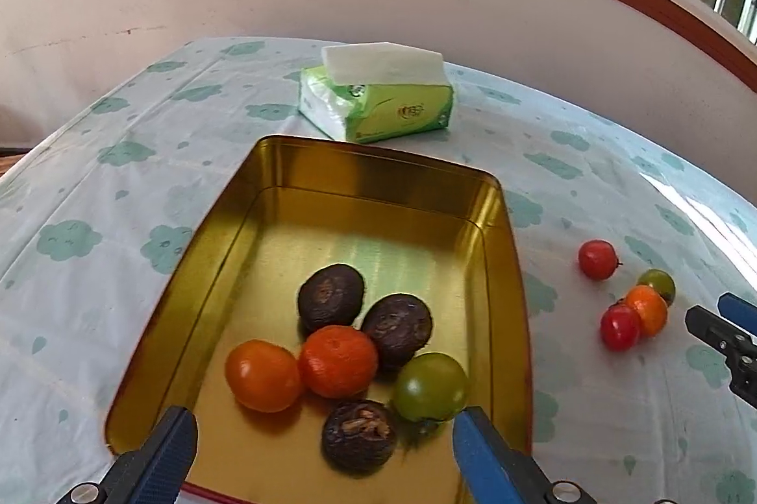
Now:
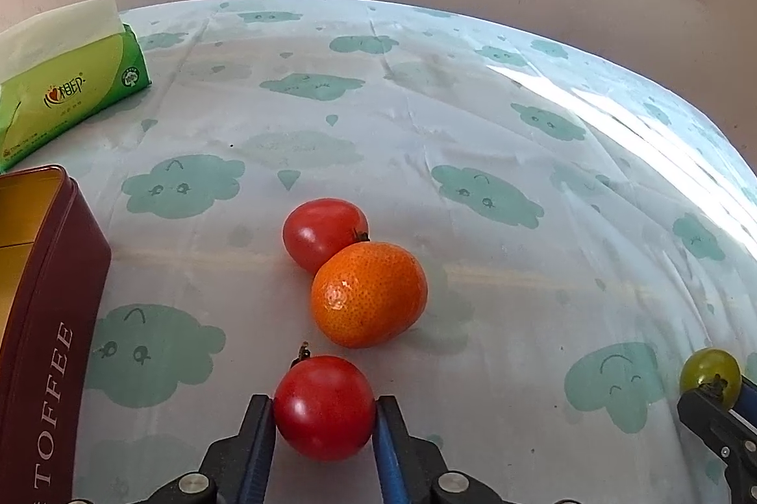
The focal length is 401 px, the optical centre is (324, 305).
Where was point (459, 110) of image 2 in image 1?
[631, 203]
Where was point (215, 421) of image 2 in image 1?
[562, 330]
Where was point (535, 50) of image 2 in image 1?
[664, 163]
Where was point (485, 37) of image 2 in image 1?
[635, 148]
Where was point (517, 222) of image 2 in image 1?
hidden
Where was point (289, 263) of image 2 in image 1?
[578, 267]
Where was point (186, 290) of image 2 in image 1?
[533, 265]
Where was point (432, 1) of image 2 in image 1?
[585, 99]
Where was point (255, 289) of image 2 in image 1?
[565, 274]
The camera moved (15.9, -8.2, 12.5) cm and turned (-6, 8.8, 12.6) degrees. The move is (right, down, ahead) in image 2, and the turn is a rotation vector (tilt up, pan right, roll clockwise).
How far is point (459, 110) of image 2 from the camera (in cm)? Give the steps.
Match in image 1: (631, 203)
Lens distortion: too large to triangulate
Depth ≈ 24.7 cm
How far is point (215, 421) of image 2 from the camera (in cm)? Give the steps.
Match in image 1: (562, 330)
Lens distortion: too large to triangulate
Depth ≈ 13.3 cm
